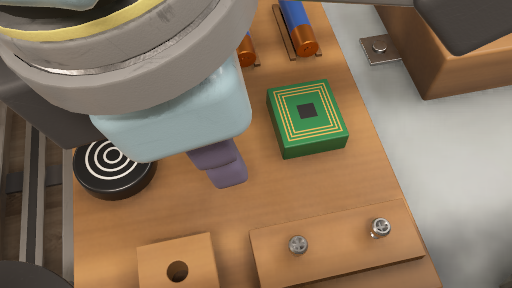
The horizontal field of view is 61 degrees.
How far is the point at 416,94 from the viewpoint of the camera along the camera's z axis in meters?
0.277

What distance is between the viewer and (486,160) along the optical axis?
25.3 centimetres

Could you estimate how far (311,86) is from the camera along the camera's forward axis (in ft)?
0.814

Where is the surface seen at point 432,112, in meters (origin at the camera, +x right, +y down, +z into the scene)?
(0.109, -0.019, 0.270)

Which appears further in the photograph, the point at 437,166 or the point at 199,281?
the point at 437,166

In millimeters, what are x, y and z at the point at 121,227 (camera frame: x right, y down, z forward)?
(-67, 42, 219)

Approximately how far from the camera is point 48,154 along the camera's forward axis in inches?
48.45

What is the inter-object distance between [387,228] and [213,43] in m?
0.139

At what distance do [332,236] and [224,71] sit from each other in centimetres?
12.2

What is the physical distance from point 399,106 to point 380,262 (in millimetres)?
108

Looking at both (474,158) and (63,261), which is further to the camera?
(63,261)

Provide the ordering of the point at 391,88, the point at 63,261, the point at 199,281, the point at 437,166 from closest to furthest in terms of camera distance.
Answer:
the point at 199,281, the point at 437,166, the point at 391,88, the point at 63,261

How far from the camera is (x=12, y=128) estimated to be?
1.273 metres

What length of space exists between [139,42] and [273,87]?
0.178 m

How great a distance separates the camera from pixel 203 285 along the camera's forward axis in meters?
0.189

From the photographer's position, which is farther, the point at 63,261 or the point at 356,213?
the point at 63,261

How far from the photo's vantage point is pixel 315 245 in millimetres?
208

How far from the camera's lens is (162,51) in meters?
0.095

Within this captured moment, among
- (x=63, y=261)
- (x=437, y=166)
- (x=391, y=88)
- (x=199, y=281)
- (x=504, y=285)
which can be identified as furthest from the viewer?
(x=63, y=261)

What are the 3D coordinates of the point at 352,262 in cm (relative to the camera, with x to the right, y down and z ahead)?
(4.5, 5.5, 20.4)

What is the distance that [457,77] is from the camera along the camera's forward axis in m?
0.257

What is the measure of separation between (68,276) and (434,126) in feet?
3.232

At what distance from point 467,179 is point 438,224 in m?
0.035
